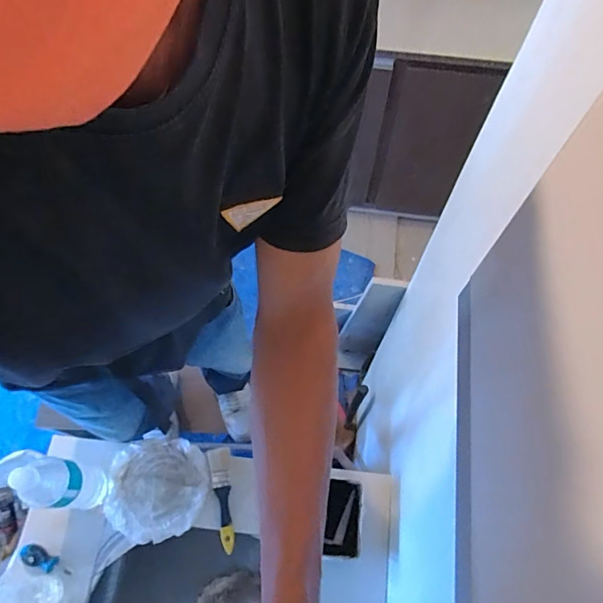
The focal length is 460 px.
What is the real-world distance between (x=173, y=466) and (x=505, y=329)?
0.77 m

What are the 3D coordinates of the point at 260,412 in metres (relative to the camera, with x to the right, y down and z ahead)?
(-0.033, 0.088, 0.363)

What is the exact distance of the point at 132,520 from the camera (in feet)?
2.81

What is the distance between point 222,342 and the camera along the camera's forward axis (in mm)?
720

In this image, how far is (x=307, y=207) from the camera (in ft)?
1.02

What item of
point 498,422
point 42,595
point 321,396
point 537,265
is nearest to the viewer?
point 537,265

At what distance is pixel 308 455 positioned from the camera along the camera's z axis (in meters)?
0.34

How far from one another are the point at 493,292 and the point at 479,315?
2.7 cm

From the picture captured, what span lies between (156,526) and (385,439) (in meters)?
0.48

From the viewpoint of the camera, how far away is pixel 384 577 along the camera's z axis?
824 millimetres

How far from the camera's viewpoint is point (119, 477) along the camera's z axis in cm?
88.8

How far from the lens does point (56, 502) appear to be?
72.2cm

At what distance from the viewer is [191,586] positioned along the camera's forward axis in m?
1.05

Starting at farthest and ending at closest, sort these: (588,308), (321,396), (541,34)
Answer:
(541,34), (321,396), (588,308)

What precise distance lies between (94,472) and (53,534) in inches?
4.88

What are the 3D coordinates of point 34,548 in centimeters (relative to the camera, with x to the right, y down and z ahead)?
(-47.7, 44.3, 81.9)

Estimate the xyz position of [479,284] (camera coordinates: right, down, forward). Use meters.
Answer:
(0.135, -0.013, 0.346)

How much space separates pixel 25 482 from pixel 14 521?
2.218 ft

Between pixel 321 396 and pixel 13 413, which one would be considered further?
pixel 13 413

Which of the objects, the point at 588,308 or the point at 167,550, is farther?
the point at 167,550

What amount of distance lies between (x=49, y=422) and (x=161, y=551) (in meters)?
0.58

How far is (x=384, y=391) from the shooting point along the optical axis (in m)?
1.02
